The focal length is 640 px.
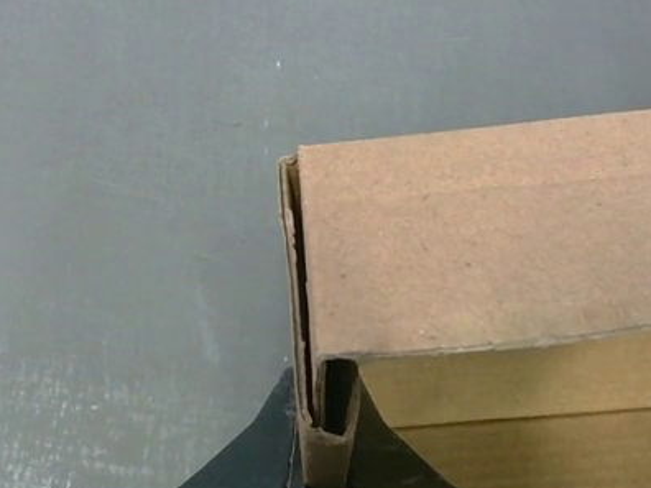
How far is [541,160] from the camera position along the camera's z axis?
0.092 meters

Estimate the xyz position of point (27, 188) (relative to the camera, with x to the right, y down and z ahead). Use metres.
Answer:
(-0.088, -0.016, 0.189)

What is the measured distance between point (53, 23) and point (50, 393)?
114 millimetres

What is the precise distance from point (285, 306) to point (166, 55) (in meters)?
0.086

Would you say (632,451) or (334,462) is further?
(632,451)

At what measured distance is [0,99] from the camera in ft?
0.648

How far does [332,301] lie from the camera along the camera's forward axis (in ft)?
0.259

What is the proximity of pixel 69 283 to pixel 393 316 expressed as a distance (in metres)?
0.132

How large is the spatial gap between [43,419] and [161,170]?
78 millimetres

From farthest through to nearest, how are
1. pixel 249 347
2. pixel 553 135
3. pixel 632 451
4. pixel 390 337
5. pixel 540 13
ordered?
pixel 540 13 → pixel 249 347 → pixel 632 451 → pixel 553 135 → pixel 390 337

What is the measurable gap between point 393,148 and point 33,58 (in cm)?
15.1

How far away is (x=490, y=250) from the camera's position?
82mm

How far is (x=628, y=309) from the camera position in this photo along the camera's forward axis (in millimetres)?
75

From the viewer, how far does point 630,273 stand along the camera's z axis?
3.10 inches

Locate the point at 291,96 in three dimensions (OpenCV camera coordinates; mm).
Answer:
(-10, -43, 194)

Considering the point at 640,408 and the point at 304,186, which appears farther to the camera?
the point at 640,408

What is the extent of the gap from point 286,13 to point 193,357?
0.107 meters

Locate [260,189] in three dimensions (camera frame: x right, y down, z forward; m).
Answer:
(-0.019, -0.015, 0.186)

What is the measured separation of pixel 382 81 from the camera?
0.636 feet

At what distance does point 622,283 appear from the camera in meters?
0.078

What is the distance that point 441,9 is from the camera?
0.199 meters

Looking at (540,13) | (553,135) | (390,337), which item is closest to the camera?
(390,337)

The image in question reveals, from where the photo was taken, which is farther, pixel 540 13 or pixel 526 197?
pixel 540 13
